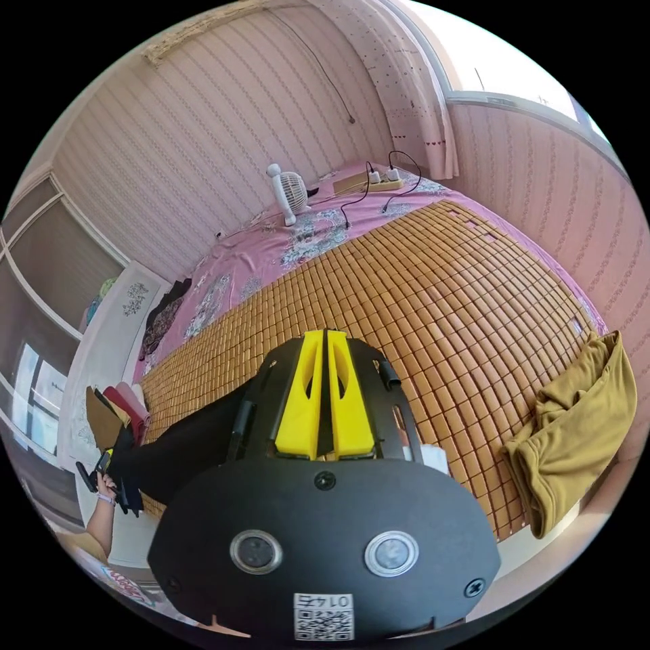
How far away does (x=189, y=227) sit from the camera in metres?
1.302

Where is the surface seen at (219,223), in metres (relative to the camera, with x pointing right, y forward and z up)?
(-0.949, 1.369, 0.948)

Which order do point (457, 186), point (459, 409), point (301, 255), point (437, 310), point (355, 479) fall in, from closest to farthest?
point (355, 479) → point (459, 409) → point (437, 310) → point (301, 255) → point (457, 186)

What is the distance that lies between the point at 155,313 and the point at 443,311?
1756mm

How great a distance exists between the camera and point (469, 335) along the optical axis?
293 millimetres

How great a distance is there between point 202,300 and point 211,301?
0.149 meters

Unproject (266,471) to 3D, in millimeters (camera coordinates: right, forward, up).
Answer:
(-18, 45, -42)

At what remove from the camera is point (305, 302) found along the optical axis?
526mm

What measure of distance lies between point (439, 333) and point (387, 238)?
0.346m

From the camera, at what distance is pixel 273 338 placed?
1.671ft

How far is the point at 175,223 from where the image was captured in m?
1.223

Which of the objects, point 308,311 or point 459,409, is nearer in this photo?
point 459,409

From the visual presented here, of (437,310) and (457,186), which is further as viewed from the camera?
(457,186)

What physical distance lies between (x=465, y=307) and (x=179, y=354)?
109.2cm

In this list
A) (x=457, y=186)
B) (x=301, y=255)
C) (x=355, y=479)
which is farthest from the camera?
(x=457, y=186)

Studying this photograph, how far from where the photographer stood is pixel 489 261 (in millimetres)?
334

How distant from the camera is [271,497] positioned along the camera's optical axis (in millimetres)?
39

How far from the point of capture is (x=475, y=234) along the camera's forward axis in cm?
38.6

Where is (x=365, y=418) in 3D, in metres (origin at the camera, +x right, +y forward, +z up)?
(0.015, 0.067, -0.033)

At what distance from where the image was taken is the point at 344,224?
66.3cm

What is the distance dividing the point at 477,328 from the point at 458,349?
0.061 metres

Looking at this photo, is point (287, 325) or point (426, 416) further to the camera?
point (287, 325)

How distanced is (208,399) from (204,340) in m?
0.281
